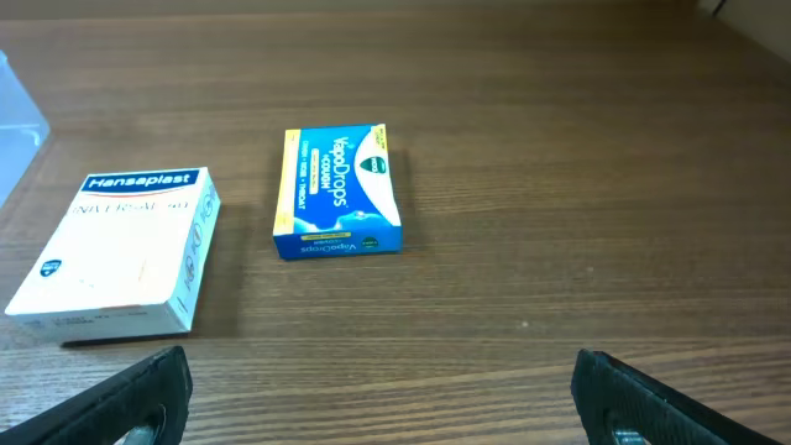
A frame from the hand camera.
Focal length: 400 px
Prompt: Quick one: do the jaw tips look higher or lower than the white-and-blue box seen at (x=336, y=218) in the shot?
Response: lower

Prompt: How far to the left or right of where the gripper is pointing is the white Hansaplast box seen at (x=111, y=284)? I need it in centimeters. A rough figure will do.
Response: 15cm to the left

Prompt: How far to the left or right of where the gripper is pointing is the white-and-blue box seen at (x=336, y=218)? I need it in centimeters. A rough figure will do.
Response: 4cm to the left

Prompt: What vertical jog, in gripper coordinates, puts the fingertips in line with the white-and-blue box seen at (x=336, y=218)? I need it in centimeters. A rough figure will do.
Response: 3cm down

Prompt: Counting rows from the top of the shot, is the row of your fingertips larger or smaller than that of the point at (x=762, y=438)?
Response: smaller

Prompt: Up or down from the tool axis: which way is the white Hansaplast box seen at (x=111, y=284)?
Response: down

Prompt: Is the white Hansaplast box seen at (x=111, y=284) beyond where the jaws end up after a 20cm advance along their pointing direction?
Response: no

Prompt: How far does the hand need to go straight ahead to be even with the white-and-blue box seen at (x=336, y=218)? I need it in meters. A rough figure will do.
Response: approximately 0.16m

